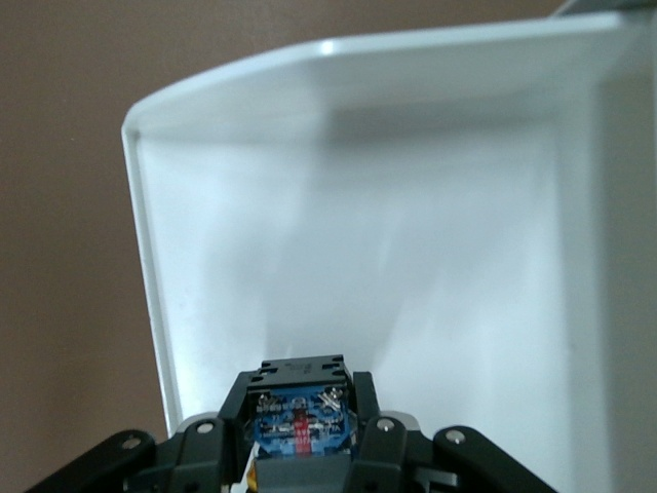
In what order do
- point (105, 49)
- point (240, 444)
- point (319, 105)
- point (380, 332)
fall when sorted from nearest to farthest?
point (240, 444) < point (319, 105) < point (380, 332) < point (105, 49)

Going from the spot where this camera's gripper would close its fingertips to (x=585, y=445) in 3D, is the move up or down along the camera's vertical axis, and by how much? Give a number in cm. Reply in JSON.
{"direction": "down", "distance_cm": 4.5}

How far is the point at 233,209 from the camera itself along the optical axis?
0.611ft

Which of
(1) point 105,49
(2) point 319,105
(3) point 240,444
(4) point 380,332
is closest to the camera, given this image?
(3) point 240,444

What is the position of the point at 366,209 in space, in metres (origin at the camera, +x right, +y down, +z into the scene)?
(0.017, -0.019, 0.192)

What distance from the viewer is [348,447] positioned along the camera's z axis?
0.432 ft

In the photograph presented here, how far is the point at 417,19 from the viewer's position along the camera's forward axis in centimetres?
31.8

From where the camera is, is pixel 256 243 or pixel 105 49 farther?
pixel 105 49

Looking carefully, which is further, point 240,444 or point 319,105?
point 319,105

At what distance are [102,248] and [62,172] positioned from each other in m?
0.065

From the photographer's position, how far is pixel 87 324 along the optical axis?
0.313 meters

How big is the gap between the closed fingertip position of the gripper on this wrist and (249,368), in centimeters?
3.9

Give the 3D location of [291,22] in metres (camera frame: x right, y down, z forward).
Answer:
(-0.031, -0.177, 0.310)

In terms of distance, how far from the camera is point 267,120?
0.586 feet

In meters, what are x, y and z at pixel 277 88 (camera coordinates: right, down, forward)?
(-0.021, -0.062, 0.154)

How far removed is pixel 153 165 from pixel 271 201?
5.4 cm

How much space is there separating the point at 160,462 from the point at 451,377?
14.4cm

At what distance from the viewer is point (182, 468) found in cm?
9.2

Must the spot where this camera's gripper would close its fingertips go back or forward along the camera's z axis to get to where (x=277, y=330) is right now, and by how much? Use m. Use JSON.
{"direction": "forward", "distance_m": 0.031}

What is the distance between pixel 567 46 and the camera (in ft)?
0.505

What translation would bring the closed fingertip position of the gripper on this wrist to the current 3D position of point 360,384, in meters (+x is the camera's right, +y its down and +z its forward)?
(0.022, -0.010, -0.018)

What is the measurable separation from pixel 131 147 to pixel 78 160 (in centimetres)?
18.0

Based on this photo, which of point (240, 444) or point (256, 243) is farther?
point (256, 243)

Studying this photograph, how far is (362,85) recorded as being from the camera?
0.163 metres

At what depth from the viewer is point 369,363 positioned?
0.653 ft

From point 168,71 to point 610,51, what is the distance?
28.5cm

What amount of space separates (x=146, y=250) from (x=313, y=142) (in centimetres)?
8.9
